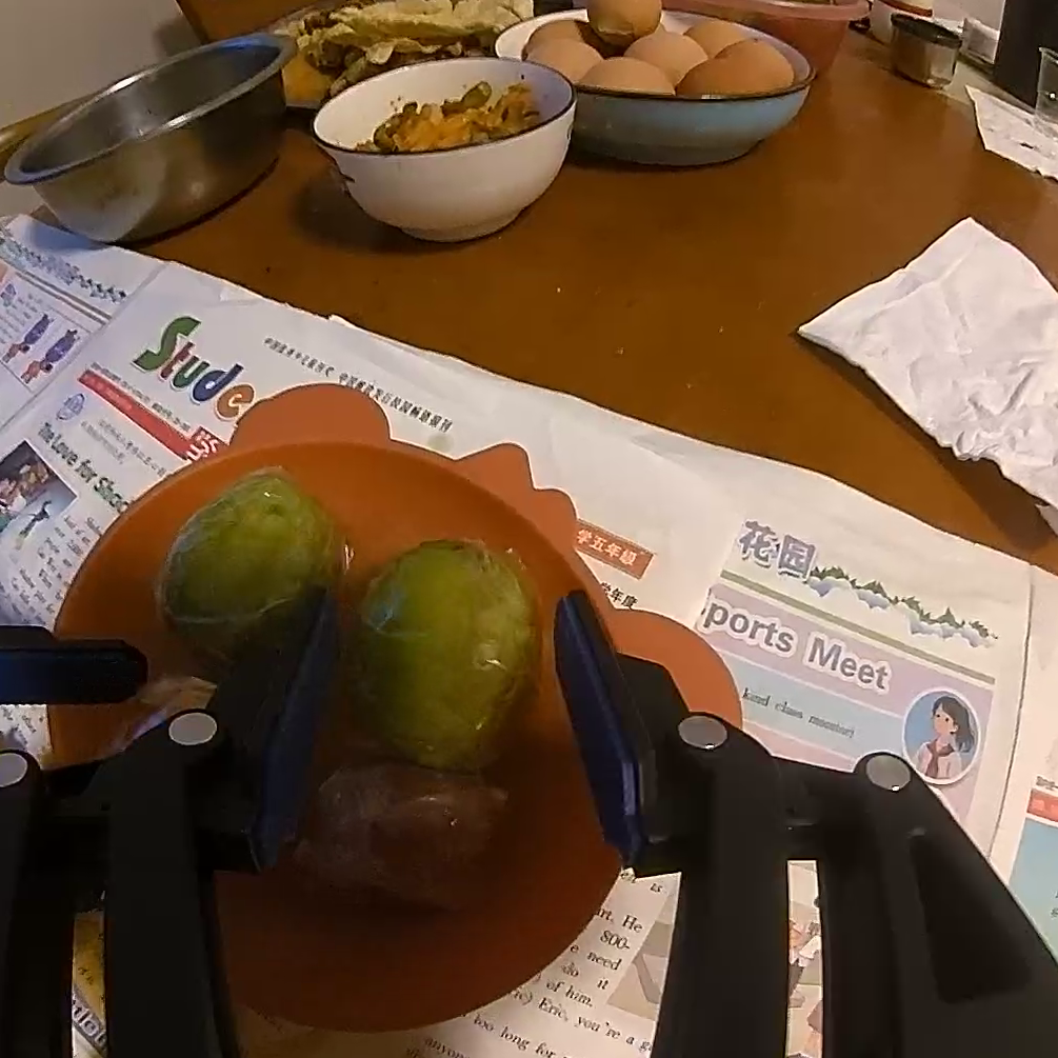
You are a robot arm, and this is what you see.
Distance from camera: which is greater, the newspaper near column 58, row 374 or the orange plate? newspaper
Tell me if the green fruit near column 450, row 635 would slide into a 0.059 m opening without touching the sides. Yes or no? Yes
